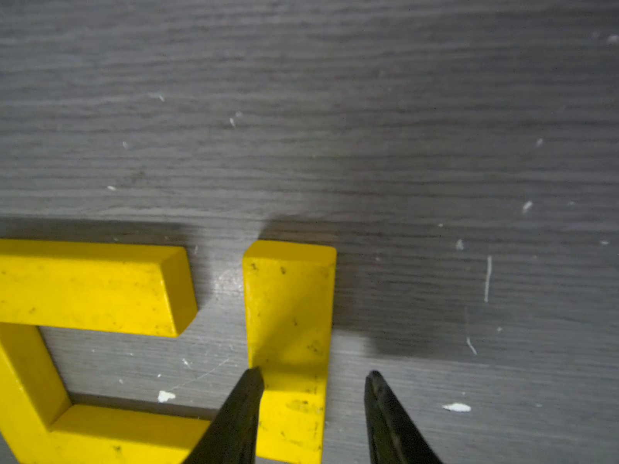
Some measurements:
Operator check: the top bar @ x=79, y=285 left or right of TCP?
Left.

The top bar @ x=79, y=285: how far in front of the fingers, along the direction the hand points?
The top bar @ x=79, y=285: 1.2 cm.

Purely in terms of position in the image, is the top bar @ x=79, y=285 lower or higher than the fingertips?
In the image, the top bar @ x=79, y=285 appears higher than the fingertips.

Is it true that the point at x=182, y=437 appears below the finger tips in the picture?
Yes.

